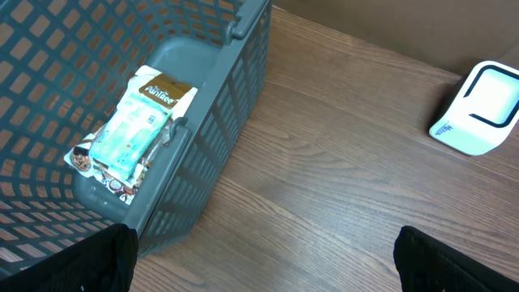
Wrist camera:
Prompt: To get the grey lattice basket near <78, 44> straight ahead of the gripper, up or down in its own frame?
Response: up

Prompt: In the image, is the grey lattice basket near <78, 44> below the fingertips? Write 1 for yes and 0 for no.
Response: 0

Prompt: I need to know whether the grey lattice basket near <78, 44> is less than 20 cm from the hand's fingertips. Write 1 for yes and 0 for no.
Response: 0

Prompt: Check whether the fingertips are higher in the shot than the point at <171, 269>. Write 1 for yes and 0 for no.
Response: 1

